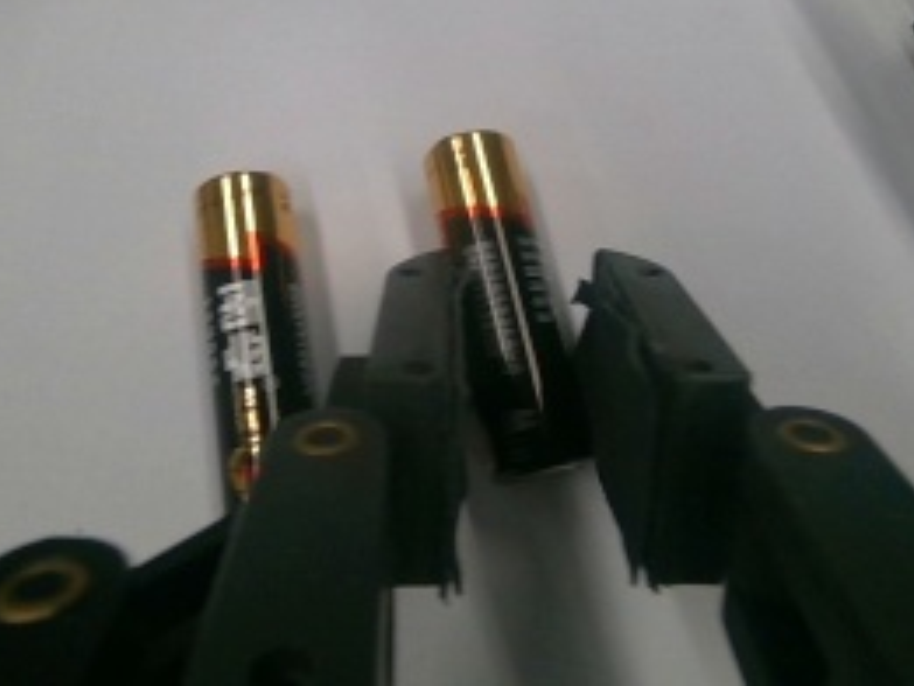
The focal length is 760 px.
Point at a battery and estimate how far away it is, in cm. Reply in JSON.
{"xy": [246, 222], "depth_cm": 10.8}
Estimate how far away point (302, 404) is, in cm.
10.2
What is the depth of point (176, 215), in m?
0.12
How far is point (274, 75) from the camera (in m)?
0.13
